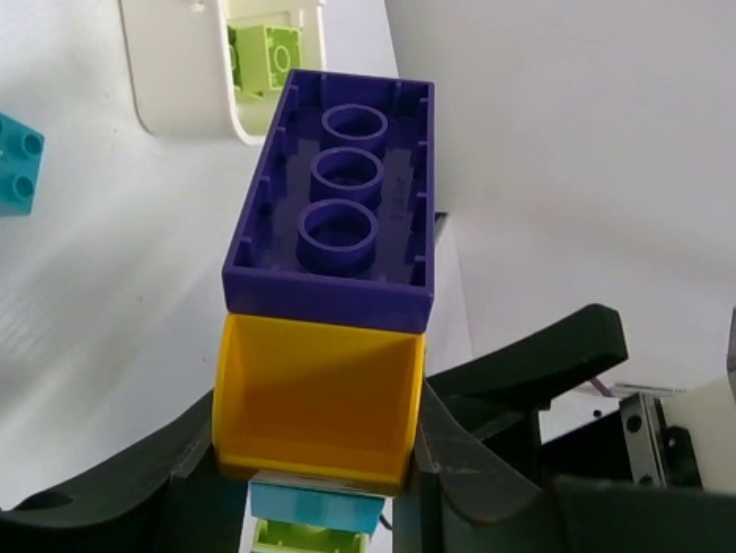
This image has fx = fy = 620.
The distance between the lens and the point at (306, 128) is 13.1cm.
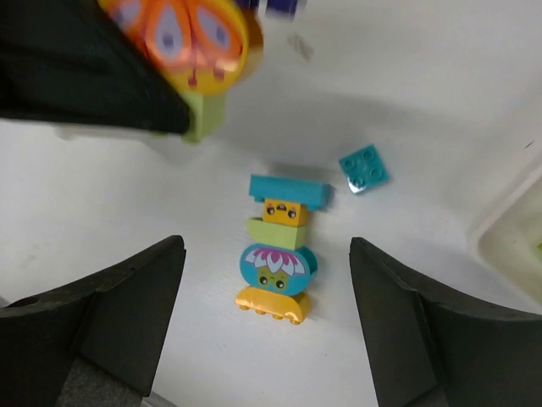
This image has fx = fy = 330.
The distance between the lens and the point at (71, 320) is 7.0cm.
